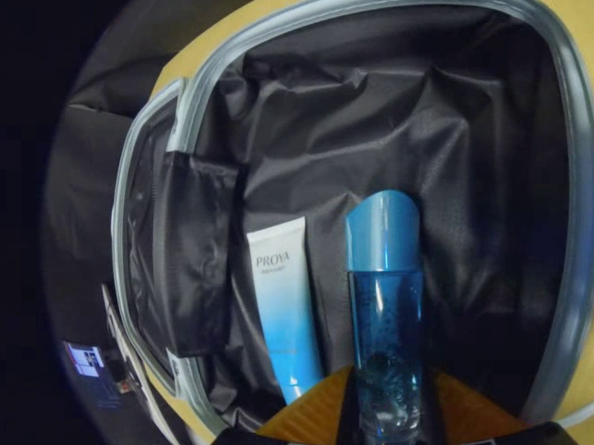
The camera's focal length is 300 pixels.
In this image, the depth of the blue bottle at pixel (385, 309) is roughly 11.9cm.
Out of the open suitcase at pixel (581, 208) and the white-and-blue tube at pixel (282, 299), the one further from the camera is the white-and-blue tube.
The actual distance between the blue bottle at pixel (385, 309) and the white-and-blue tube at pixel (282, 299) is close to 7.4cm.
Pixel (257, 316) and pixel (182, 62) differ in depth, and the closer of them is pixel (257, 316).
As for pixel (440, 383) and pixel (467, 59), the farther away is pixel (467, 59).
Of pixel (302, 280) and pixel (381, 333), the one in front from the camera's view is pixel (381, 333).
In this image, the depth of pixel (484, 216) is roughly 12.3cm.
